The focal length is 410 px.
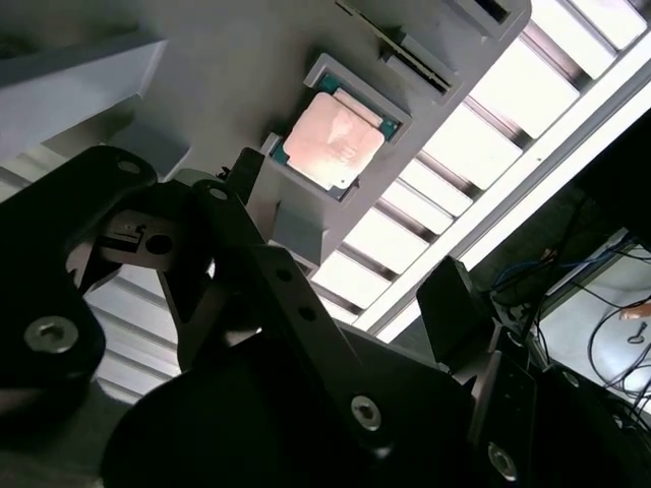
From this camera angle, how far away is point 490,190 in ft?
0.812

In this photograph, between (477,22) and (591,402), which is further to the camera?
(477,22)

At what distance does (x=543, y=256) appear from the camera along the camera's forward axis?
1242 millimetres

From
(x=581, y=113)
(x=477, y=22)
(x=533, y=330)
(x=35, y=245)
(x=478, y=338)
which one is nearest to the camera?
(x=35, y=245)

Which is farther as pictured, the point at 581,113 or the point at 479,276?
the point at 479,276

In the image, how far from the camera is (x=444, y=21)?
0.629ft

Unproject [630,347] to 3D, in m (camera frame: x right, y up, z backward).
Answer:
(0.988, -0.339, -1.286)

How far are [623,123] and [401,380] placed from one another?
0.227 m

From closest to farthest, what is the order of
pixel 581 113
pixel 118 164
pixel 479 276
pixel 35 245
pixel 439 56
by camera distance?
pixel 35 245
pixel 118 164
pixel 439 56
pixel 581 113
pixel 479 276

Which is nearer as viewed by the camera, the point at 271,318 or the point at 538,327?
the point at 271,318

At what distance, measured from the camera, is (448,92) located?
187 millimetres

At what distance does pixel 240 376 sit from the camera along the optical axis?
0.068 metres

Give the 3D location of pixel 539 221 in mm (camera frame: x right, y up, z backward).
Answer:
(642, 62, -1193)

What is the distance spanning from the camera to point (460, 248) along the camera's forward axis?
0.272 metres

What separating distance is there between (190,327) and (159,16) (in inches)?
6.64

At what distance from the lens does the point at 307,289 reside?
0.277 ft

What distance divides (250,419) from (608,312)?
57.07 inches

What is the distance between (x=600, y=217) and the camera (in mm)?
1140

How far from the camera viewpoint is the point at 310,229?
0.249 m

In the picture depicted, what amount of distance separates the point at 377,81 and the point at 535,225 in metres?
1.163

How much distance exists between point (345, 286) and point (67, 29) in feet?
0.720

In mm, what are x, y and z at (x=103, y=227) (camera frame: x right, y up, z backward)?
(-47, 3, -86)

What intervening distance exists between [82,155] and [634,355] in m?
1.667
